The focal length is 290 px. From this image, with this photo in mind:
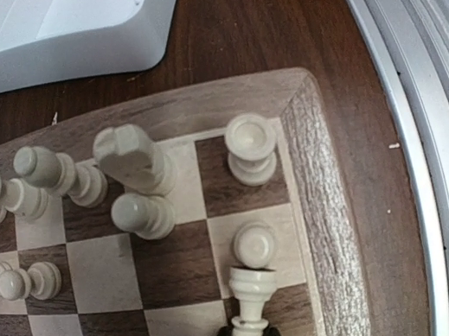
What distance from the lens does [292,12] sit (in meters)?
0.151

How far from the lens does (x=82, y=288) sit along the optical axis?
0.101 meters

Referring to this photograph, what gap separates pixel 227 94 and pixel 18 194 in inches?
3.69

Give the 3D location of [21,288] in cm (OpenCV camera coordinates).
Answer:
(-7.3, 4.1, 8.0)

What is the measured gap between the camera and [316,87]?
0.112 metres

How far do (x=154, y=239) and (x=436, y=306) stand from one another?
0.137 meters

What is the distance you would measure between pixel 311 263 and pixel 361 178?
0.053 m

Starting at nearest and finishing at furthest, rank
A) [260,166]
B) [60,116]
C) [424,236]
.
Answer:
1. [260,166]
2. [424,236]
3. [60,116]

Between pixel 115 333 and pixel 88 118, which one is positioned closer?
pixel 115 333

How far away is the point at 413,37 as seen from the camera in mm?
140

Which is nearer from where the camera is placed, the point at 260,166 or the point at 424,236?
the point at 260,166

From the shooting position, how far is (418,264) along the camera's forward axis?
0.112 metres

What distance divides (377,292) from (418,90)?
109 millimetres

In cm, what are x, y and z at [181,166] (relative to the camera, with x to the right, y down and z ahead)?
(-1.6, -0.1, 10.9)

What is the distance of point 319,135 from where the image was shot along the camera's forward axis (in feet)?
0.349

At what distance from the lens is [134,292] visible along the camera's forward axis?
99mm

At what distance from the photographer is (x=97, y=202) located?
0.106 metres

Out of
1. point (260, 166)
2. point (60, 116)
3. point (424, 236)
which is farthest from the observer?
point (60, 116)

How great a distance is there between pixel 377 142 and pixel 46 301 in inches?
6.67

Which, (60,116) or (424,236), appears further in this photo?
(60,116)

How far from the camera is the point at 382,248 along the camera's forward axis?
0.116 metres

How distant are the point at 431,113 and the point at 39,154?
0.175 meters

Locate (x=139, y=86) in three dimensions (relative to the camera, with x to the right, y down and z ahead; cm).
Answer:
(-4.5, -4.4, 14.8)
